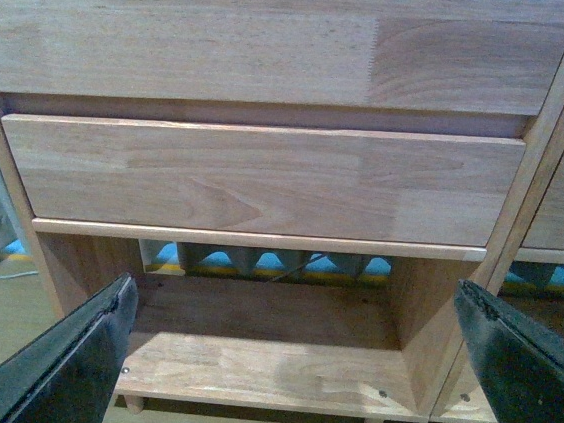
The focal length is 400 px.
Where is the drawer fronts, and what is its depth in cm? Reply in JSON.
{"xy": [259, 176], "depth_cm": 43.0}
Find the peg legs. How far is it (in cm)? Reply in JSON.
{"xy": [134, 402], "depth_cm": 73.8}
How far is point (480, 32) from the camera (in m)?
0.334
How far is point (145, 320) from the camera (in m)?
0.811
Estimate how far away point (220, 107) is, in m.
0.399
